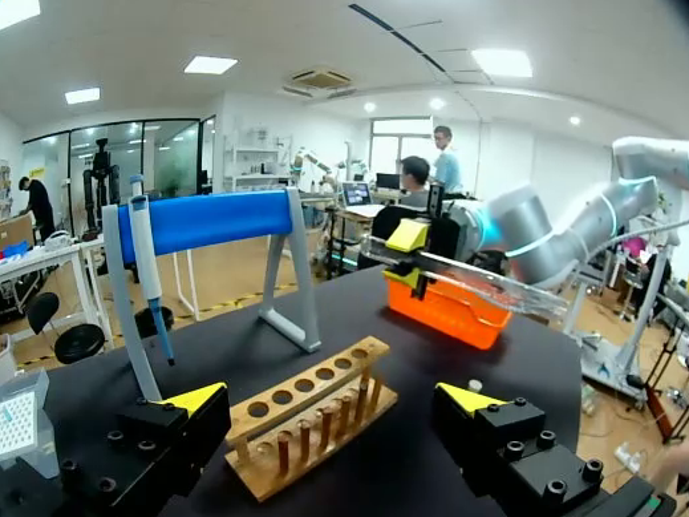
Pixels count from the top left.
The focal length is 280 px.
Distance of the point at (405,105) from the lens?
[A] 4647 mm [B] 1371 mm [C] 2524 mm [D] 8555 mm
A

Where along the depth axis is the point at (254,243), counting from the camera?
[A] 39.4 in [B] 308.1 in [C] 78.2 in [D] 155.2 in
D

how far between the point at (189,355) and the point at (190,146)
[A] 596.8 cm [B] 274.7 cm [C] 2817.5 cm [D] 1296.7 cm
A

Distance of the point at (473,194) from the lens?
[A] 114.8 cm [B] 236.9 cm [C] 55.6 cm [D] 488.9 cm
D

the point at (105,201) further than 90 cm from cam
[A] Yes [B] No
A

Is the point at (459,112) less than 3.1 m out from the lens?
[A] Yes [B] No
B

